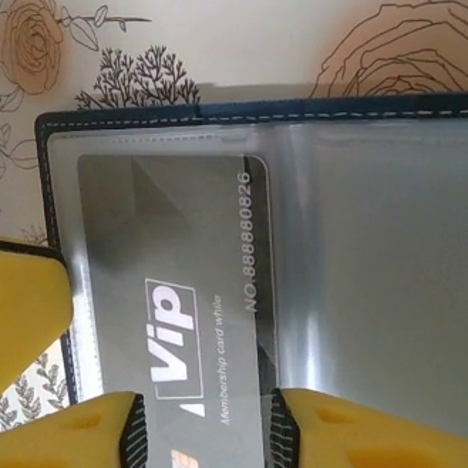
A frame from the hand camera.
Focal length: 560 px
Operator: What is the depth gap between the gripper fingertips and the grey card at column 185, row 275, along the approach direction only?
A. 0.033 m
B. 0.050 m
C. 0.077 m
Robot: A
